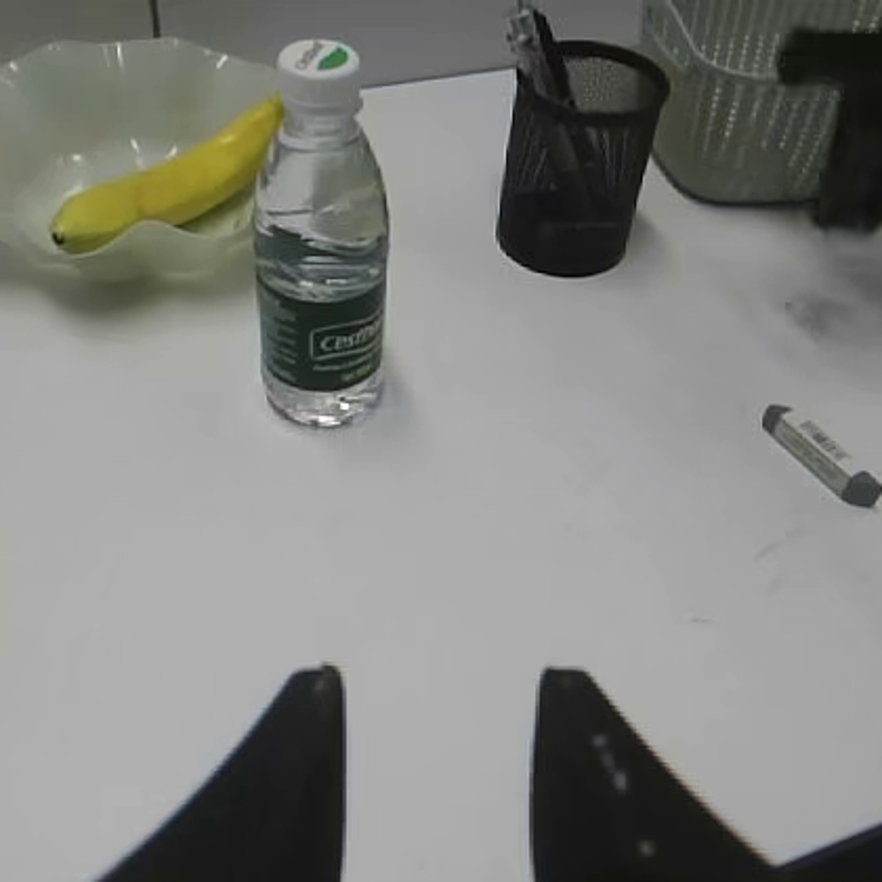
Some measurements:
<question>If the bottle @ column 322, row 253 tows the banana behind it, which way is the pair heading in the image, right or left? Answer in JSON.</question>
<answer>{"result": "right"}</answer>
<question>For a person standing where the camera is and facing the same way, which hand, left or right, is nearer to the banana? Answer in JSON.</question>
<answer>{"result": "left"}</answer>
